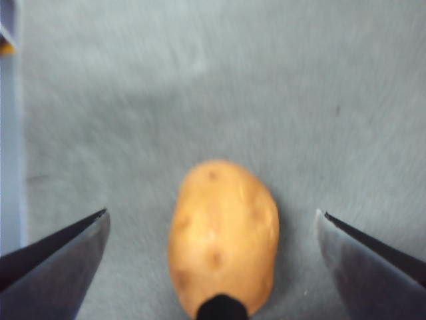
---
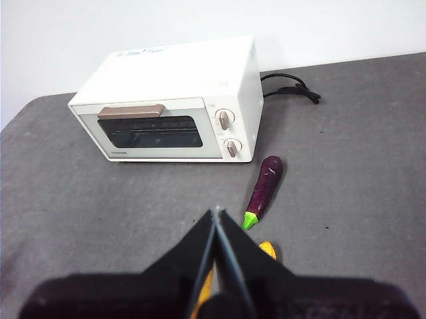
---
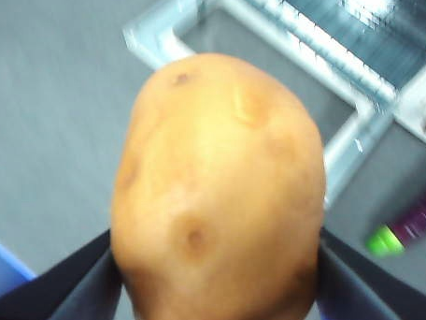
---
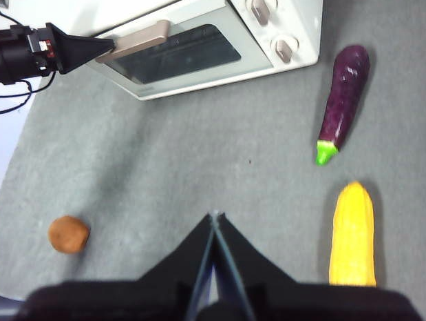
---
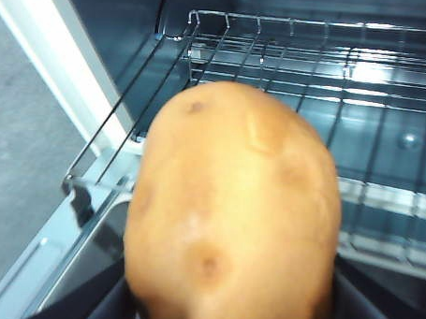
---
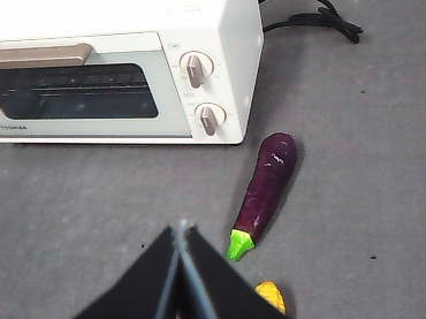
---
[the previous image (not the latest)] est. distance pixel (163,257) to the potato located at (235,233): 0.017m
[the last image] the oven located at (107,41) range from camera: 0.542m
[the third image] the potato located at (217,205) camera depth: 0.088m
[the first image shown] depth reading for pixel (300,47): 0.278m
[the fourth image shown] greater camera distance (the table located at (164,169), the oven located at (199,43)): the table
